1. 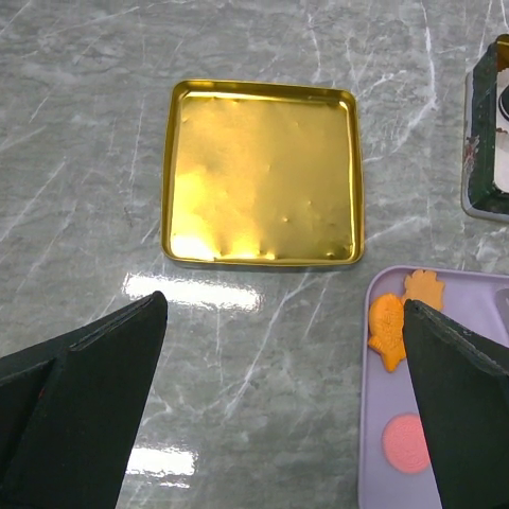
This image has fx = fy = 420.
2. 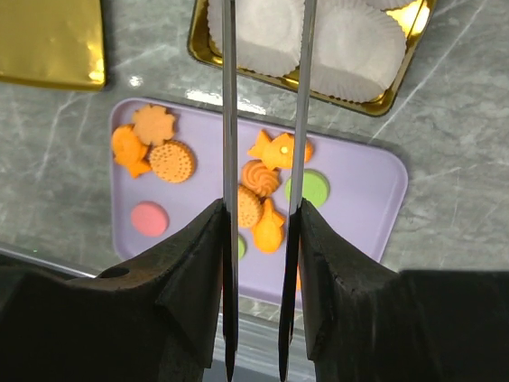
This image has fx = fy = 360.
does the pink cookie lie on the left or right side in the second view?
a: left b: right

a

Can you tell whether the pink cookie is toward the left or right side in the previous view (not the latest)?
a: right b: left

a

